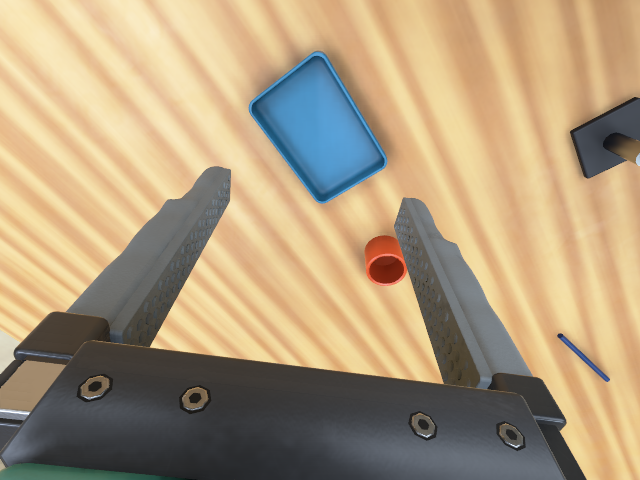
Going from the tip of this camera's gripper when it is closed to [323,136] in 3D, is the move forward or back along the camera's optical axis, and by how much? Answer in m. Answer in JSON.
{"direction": "forward", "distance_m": 0.201}

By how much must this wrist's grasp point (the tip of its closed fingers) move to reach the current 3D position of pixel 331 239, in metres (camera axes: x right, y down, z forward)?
(0.017, 0.019, 0.273)

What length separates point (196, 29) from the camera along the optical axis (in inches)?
12.76

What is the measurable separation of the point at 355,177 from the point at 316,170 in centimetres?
4.4

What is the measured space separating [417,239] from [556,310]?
1.514ft

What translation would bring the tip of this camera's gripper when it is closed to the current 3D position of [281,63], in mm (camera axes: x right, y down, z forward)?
(-35, -151, 168)

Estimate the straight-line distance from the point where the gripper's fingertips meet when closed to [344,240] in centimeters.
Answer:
27.6

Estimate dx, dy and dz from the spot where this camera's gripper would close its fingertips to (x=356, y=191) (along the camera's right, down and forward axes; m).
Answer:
(0.044, -0.036, 0.236)

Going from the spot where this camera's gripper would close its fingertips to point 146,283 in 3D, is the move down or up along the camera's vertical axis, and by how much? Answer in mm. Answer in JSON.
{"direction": "down", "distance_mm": 31}

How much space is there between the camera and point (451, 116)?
1.158ft

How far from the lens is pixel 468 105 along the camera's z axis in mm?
346

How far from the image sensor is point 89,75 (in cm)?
35.1

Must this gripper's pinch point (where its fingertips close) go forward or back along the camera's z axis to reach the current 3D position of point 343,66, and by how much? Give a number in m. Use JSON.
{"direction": "forward", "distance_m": 0.167}

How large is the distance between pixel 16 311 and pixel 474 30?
722mm

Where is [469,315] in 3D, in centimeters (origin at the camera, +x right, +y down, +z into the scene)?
(4.2, 2.1, 9.8)

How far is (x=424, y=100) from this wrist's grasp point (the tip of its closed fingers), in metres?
0.24

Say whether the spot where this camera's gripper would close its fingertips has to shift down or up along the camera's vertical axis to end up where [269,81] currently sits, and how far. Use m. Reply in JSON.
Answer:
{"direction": "up", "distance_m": 0.137}

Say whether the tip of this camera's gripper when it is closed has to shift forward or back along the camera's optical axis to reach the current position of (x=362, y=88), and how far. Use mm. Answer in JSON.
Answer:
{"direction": "forward", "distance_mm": 176}

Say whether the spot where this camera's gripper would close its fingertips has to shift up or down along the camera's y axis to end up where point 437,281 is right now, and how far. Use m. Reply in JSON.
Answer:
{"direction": "down", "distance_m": 0.033}

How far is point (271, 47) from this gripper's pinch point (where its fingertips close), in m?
0.23
